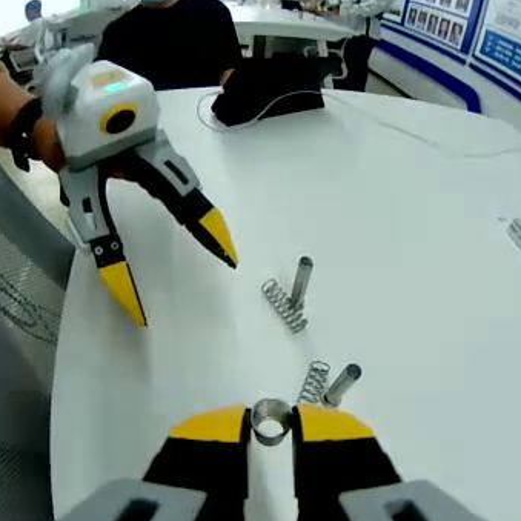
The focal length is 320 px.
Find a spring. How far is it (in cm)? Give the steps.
Location: (275, 295)
Edge pixels: (265, 281), (301, 329)
Size in pixels = sqrt((301 - 265)^2 + (329 - 281)^2) = 60 px
Physical size: about 5.5 cm
Distance from the camera = focal length * physical size / size in pixels = 320 * 5.5 / 60 = 29.3 cm
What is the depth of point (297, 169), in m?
0.44
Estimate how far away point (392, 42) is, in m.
2.96
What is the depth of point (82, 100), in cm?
15.7
